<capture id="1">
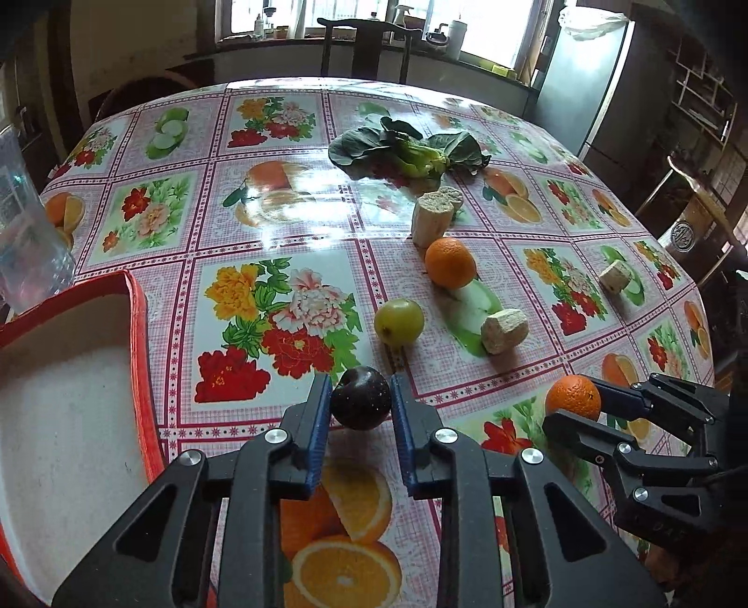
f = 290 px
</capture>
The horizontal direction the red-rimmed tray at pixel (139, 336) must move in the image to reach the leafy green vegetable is right.
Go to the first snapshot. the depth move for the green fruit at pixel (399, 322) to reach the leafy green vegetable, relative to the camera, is farther
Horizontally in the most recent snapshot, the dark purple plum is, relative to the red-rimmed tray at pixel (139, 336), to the right.
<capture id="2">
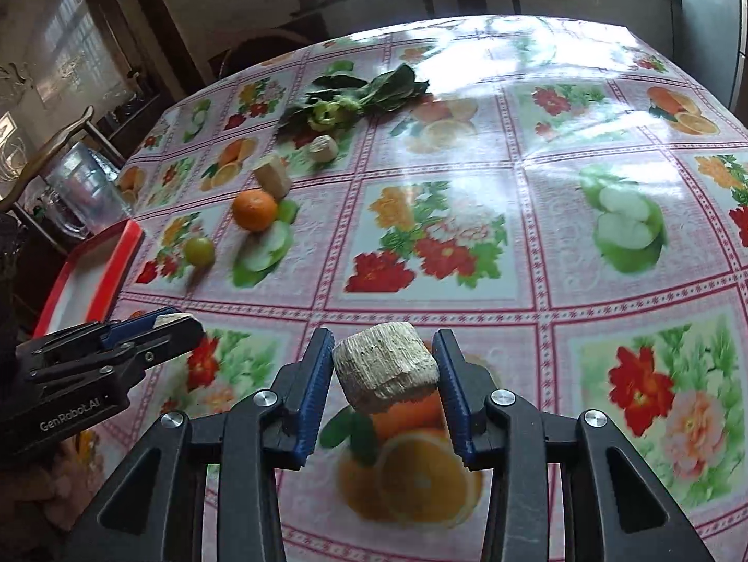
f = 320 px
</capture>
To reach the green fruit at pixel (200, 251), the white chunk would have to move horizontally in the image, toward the left.
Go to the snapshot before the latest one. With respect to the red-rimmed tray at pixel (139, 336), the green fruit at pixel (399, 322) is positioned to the right in the frame.
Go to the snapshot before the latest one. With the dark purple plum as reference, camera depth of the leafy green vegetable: farther.
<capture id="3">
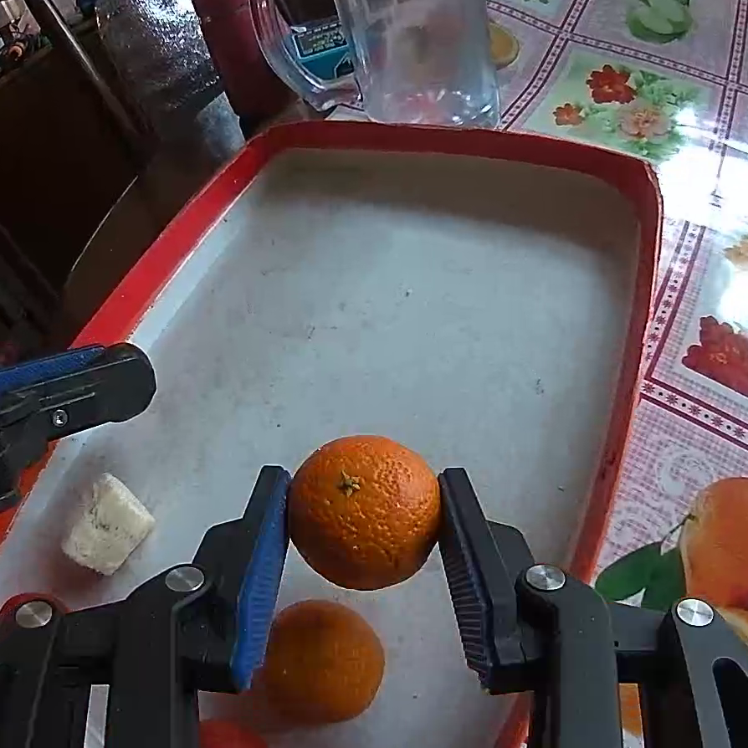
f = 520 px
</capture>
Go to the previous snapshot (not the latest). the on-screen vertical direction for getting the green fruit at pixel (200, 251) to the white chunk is down
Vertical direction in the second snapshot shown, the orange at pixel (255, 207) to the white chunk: down.
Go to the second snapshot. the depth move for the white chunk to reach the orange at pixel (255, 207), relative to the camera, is farther
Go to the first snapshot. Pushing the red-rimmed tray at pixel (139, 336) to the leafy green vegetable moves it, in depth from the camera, farther
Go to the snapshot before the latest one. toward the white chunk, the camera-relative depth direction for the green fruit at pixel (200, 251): closer
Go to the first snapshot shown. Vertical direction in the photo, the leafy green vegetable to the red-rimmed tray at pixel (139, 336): down.
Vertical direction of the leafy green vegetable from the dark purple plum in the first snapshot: up
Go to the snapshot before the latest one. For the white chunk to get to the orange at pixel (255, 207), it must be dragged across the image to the left.
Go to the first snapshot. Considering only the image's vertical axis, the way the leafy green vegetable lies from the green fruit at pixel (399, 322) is up.
